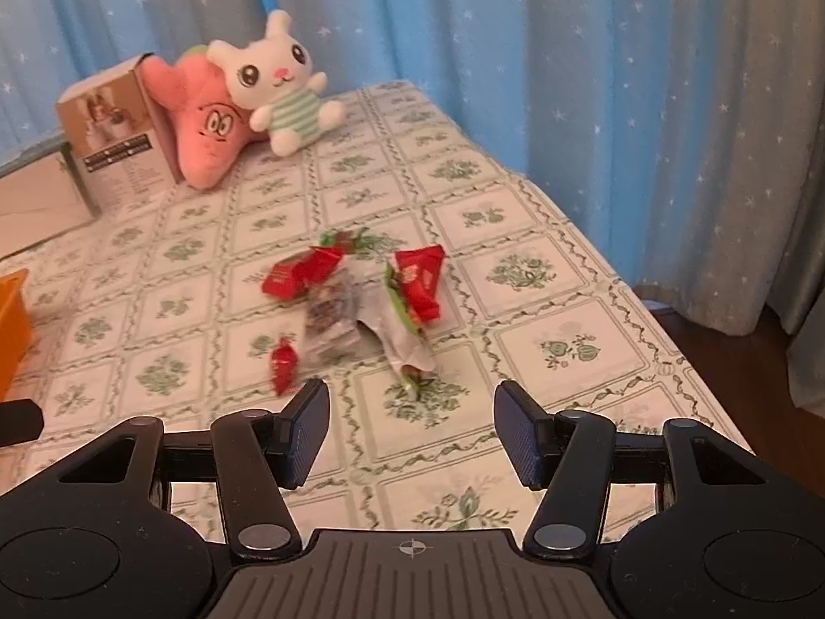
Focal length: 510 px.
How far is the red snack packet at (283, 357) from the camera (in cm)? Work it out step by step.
Actual size ~ 4.1 cm
Endpoints: (283, 336), (283, 393)
Size in pixels = 393 - 336 = 57 px
Depth = focal length * actual size / size in pixels = 510 * 4.1 / 57 = 36.7 cm
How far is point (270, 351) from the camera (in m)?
0.38
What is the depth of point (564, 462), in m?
0.08
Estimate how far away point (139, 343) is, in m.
0.41
